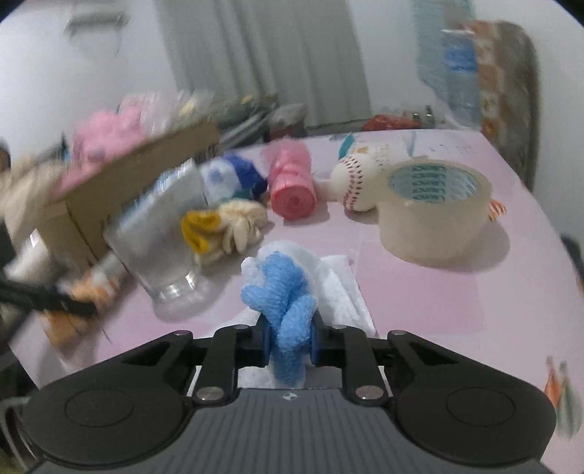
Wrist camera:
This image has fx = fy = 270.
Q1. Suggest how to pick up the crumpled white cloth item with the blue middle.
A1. Pinch it gently by the middle

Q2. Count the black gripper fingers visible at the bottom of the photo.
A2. There are two black gripper fingers.

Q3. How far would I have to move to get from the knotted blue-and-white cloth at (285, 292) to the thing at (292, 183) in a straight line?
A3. 15.7cm

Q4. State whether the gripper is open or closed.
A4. Partly open

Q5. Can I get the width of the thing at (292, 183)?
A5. 4.6cm

